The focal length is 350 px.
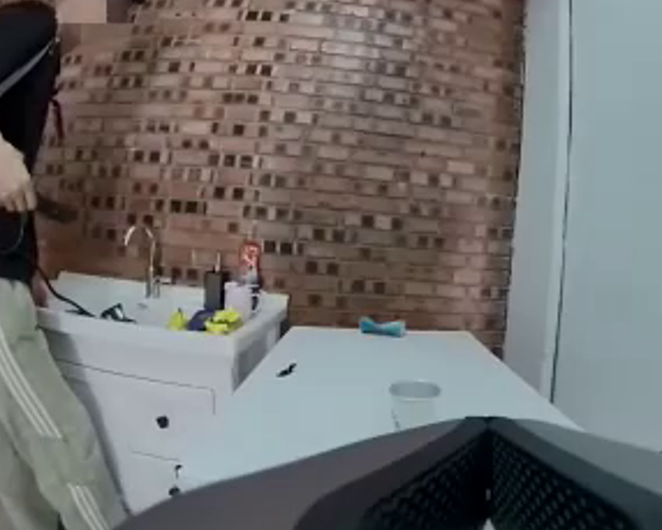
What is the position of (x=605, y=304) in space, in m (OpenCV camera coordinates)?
(0.608, 0.103, 0.625)

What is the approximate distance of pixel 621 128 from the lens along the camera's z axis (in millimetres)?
569

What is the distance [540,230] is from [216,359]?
39.61 inches

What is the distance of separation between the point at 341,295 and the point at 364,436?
0.820 m

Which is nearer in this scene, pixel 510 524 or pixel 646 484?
pixel 646 484

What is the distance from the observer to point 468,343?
100.7 centimetres

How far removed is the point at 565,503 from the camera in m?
0.060

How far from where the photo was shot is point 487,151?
1.220 m

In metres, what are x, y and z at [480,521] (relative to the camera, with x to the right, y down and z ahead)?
(0.041, 0.086, 0.094)

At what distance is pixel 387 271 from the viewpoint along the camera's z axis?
1.301 meters

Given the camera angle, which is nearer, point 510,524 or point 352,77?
point 510,524

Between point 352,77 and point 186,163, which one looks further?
point 186,163

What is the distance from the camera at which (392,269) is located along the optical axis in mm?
1298

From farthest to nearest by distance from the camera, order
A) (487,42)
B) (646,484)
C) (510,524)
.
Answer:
1. (487,42)
2. (510,524)
3. (646,484)

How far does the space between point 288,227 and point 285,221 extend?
0.027 m

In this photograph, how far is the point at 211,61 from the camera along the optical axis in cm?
137.0

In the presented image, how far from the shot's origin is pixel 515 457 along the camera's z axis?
3.30 inches

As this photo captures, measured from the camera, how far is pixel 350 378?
0.764 metres

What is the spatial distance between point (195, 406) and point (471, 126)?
50.71 inches

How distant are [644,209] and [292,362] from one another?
86.4 centimetres

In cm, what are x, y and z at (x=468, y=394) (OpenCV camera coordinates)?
(25.8, 26.8, 64.6)

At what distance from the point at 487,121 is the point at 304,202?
0.774 metres

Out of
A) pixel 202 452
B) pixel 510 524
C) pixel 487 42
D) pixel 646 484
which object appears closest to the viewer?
pixel 646 484
